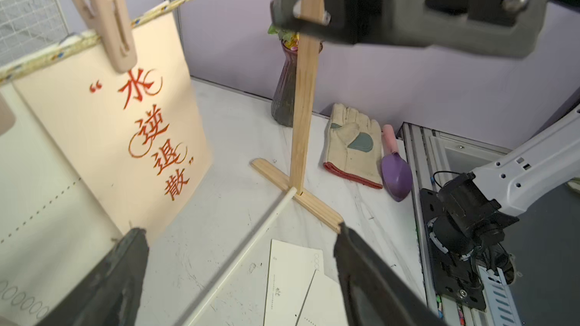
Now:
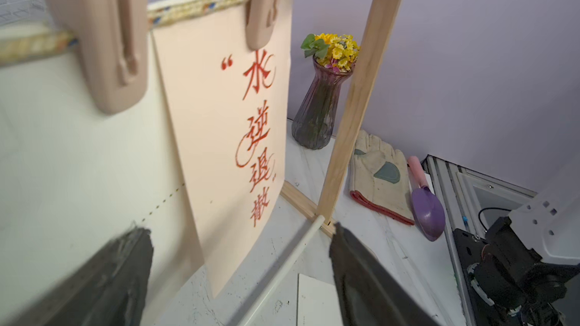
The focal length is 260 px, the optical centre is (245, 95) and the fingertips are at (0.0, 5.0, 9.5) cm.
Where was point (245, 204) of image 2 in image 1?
[154, 184]
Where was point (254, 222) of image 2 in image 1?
[172, 197]
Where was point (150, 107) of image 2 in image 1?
[27, 128]
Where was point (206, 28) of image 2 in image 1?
[62, 69]
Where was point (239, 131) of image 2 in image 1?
[128, 132]
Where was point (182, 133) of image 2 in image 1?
[64, 142]
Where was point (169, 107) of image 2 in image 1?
[44, 127]
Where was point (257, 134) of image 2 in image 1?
[151, 131]
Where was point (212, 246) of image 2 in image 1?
[126, 218]
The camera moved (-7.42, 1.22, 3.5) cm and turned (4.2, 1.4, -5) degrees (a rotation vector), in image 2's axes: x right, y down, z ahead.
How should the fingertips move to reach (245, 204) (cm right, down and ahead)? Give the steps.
In image 1: (154, 184)
Lens distortion: small
Corrected for the turn = (154, 184) rotated by (-4.2, -1.4, 5) degrees = (136, 198)
Shift in x = 136 - 245 = -109 px
Pixels from centre = 136 - 245 = -109 px
Depth = (focal length × move right - pixels from centre × move ahead) / shift = (260 × (-7.42) - (-109) × 3.5) / (-109) = (-1929.2 - (-381.5)) / (-109) = -1547.7 / (-109) = 14.2 cm
Right of the camera ≈ 0.0 cm
Down from the camera ≈ 5.6 cm
Offset = (right, down, depth) - fingertips = (0.0, 5.6, 14.2) - (0.0, 5.0, 9.5) = (0.0, 0.6, 4.7) cm
Would closing now pinch that exact spot? no
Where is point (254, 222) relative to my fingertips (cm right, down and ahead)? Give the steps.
In image 1: (172, 197)
Lens distortion: small
Corrected for the turn = (172, 197) rotated by (-4.2, -1.4, 5) degrees = (153, 213)
Shift in x = 153 - 254 = -101 px
Pixels from centre = 153 - 245 = -92 px
Depth = (focal length × move right - pixels from centre × move ahead) / shift = (260 × (-7.42) - (-92) × 3.5) / (-101) = (-1929.2 - (-322)) / (-101) = -1607.2 / (-101) = 15.9 cm
Right of the camera ≈ 0.6 cm
Down from the camera ≈ 7.3 cm
Offset = (right, down, depth) - fingertips = (0.6, 7.3, 15.9) - (0.0, 5.0, 9.5) = (0.6, 2.3, 6.4) cm
Would closing now pinch that exact spot? no
